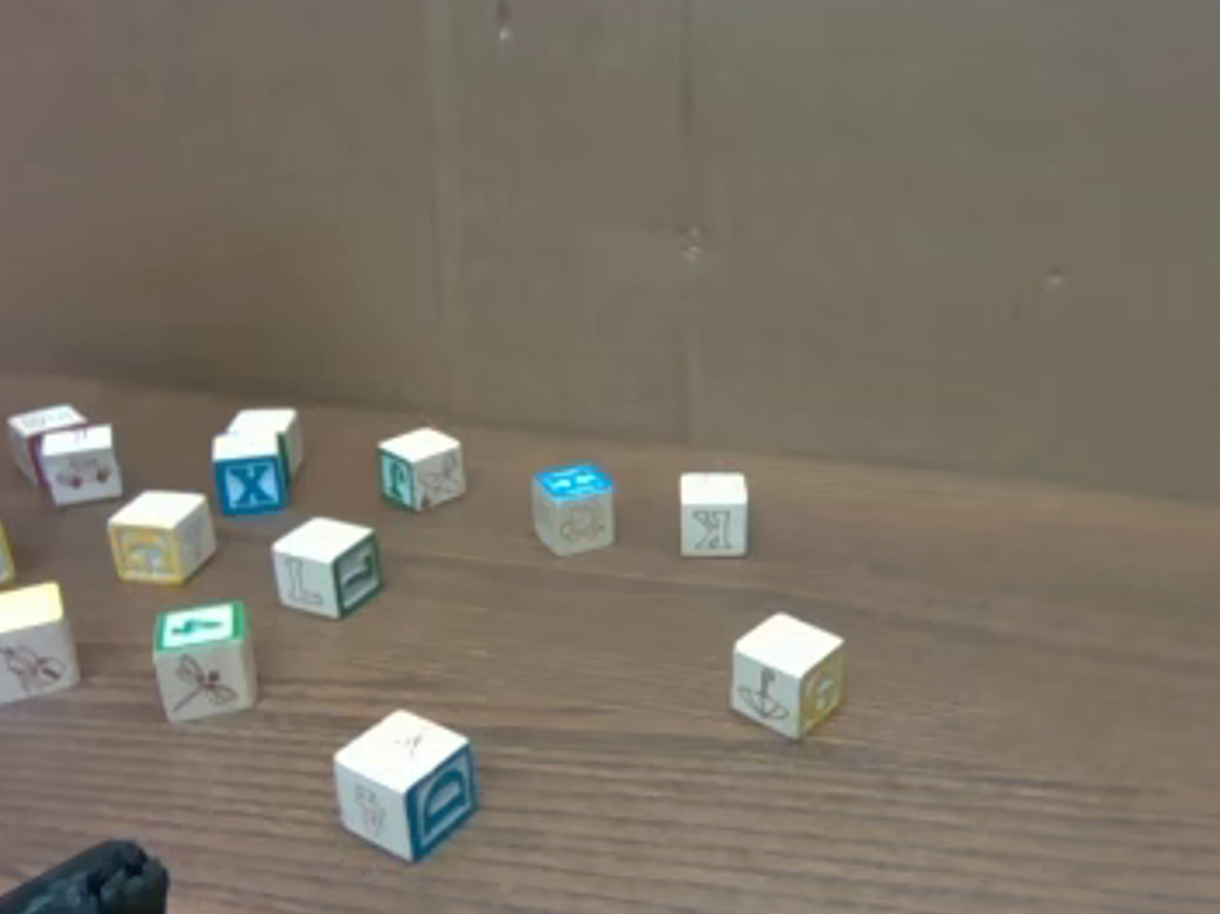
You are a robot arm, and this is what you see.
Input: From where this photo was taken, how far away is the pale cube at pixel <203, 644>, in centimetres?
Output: 40.1
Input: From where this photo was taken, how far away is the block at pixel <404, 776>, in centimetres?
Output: 34.1
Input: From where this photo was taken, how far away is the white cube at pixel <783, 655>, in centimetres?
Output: 40.6
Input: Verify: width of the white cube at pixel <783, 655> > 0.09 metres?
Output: No.
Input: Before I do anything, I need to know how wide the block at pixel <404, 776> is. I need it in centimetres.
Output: 4.5
